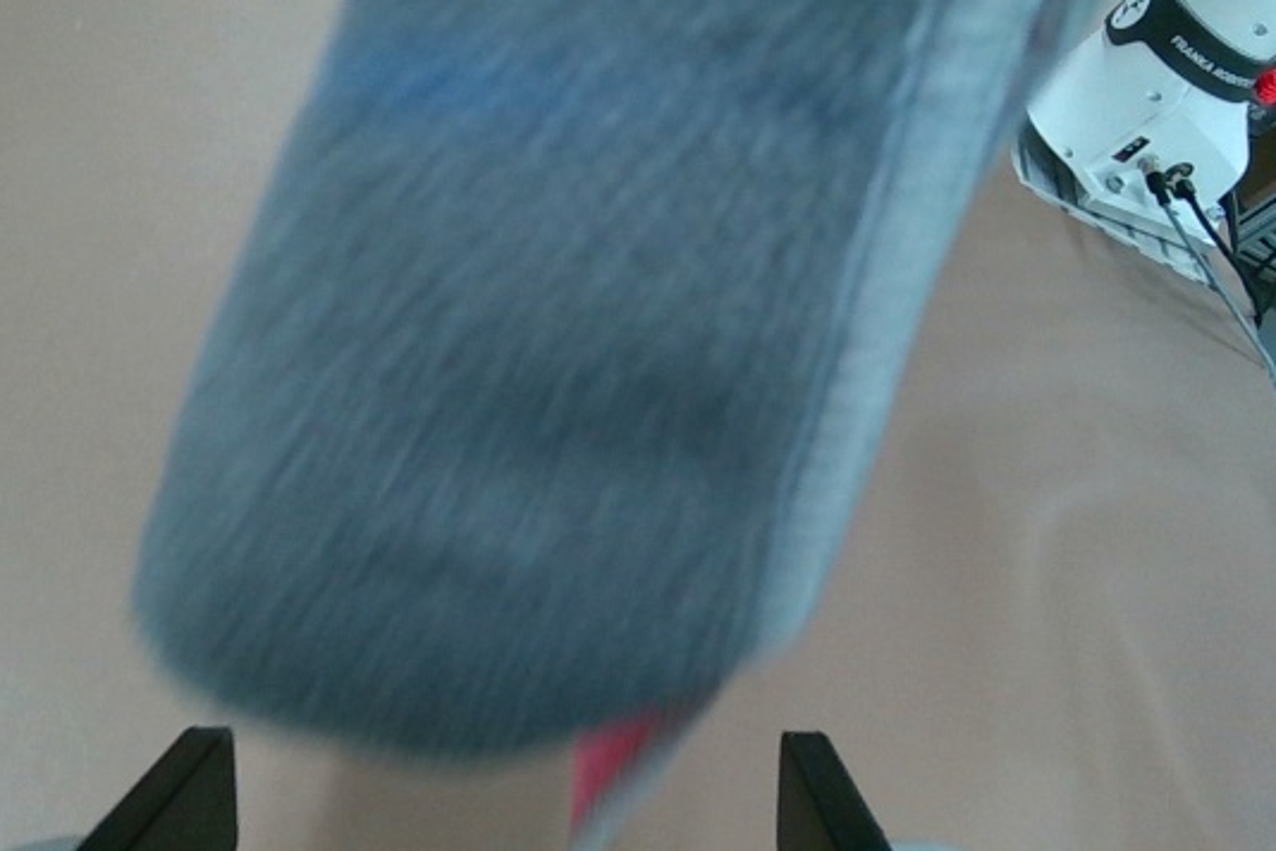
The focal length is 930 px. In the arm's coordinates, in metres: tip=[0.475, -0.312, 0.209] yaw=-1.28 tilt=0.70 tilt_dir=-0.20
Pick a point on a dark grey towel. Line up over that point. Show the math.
Dark grey towel: pixel (665, 103)
Going straight down, the gripper lands at: (510, 752)
Error right in the image ≈ -0.004 m
Error up in the image ≈ 0.078 m
Image right, in the arm's axes = (cos(yaw), sin(yaw)) = (cos(-1.28), sin(-1.28)) = (0.287, -0.958)
Image up, in the arm's axes = (-sin(yaw), cos(yaw)) = (0.958, 0.287)
Move = error right × image right + error up × image up = -0.004 × (0.287, -0.958) + 0.078 × (0.958, 0.287) = (0.074, 0.026) m
New position = tip + move = (0.475, -0.312) + (0.074, 0.026) = (0.549, -0.286) m
Distance to move = √(0.074² + 0.026²) = 0.078 m
Lined up before moving (within 0.02 m)? 0.078 ≥ 0.02, so no
